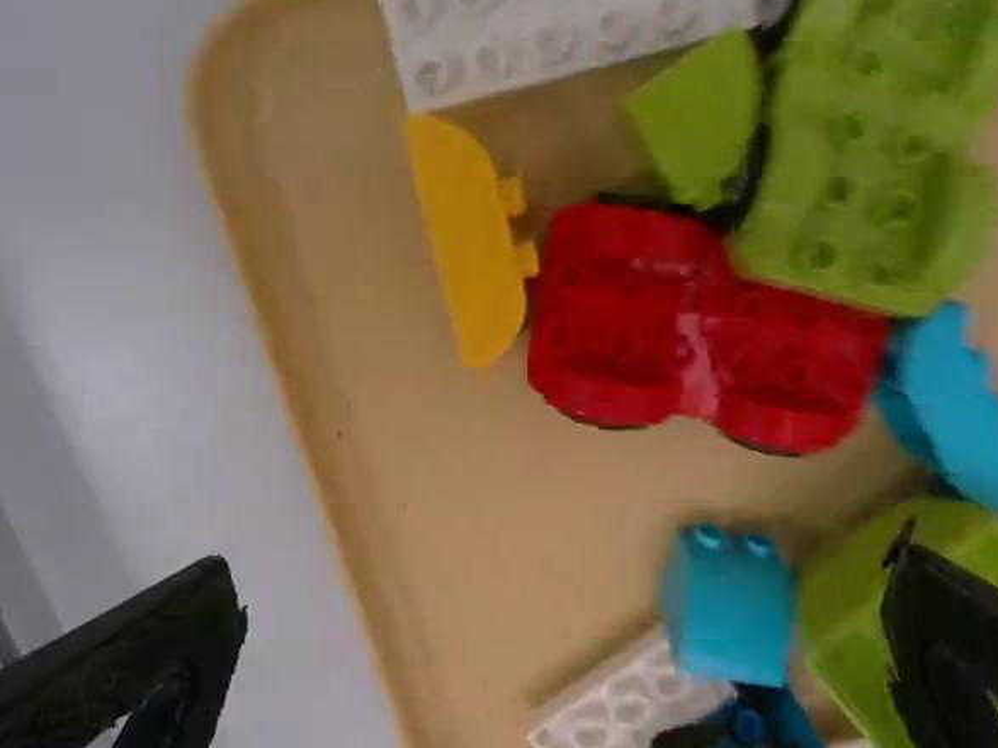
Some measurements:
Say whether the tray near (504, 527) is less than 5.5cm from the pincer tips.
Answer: no
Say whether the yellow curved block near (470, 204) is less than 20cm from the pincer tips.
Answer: yes
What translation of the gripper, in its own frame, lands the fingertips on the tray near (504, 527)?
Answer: 1.8cm left; 7.5cm down; 9.7cm forward
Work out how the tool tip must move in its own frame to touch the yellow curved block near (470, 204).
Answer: 2.3cm left; 3.2cm up; 9.4cm forward
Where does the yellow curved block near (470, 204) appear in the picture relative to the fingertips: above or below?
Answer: above
